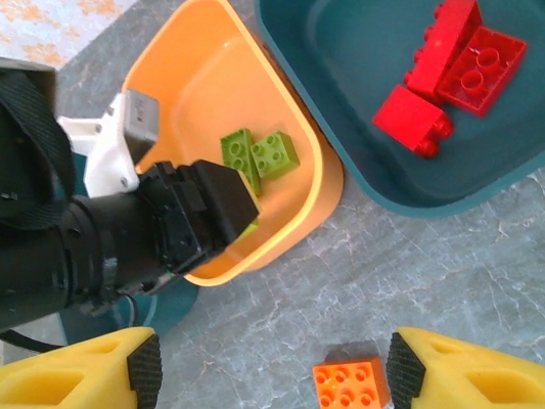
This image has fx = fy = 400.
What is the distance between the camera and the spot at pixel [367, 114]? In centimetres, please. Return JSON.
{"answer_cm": 31.4}
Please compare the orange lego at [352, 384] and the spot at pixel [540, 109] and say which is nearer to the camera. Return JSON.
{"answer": "spot at pixel [540, 109]"}
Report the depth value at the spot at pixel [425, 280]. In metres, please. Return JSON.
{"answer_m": 0.284}
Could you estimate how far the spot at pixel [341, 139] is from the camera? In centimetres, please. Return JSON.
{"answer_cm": 26.3}
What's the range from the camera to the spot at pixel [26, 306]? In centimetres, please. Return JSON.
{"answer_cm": 18.0}
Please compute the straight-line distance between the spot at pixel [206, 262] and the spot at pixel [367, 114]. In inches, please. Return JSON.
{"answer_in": 6.8}
